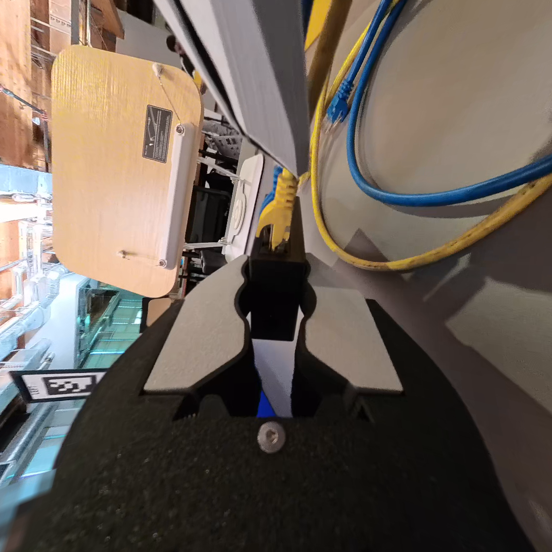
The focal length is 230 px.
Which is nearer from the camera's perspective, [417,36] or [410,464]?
[410,464]

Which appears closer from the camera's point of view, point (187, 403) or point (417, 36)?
point (187, 403)

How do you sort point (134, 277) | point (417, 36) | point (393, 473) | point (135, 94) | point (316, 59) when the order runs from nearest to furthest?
point (393, 473)
point (316, 59)
point (417, 36)
point (135, 94)
point (134, 277)

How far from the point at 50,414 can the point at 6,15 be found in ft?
21.625

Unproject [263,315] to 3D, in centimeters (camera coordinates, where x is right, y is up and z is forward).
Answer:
(-0.6, -1.9, 11.4)

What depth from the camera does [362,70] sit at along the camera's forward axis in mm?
185

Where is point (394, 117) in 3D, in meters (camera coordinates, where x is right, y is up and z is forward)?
(0.077, 0.103, 0.151)

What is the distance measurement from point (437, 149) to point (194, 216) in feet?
5.931

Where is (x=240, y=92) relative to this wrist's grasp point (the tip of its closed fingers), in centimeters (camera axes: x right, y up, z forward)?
(-0.7, 3.3, -8.9)

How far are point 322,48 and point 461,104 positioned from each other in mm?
90

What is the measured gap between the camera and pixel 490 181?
90mm

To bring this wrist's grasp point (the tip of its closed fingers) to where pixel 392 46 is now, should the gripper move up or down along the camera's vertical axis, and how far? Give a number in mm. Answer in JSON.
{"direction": "up", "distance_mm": 149}

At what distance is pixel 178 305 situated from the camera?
9.0 centimetres

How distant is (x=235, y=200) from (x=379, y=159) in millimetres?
421

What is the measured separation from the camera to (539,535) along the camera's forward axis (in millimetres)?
76

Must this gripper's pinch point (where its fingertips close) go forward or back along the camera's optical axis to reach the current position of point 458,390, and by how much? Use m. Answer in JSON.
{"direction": "back", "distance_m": 0.042}

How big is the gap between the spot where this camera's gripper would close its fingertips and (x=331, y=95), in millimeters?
168

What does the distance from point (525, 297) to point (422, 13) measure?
177 mm

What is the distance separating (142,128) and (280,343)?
1.183 feet

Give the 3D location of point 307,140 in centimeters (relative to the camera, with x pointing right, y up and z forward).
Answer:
(0.9, 3.9, 6.6)

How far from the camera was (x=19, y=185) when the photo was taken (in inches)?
112.20

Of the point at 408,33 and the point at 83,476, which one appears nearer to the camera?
the point at 83,476

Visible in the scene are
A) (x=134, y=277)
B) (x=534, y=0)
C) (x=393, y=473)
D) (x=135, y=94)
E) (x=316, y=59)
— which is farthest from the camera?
(x=134, y=277)

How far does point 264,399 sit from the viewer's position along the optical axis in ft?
0.866

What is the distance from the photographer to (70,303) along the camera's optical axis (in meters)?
4.452

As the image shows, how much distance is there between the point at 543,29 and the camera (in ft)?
0.295

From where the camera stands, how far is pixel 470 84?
0.111m
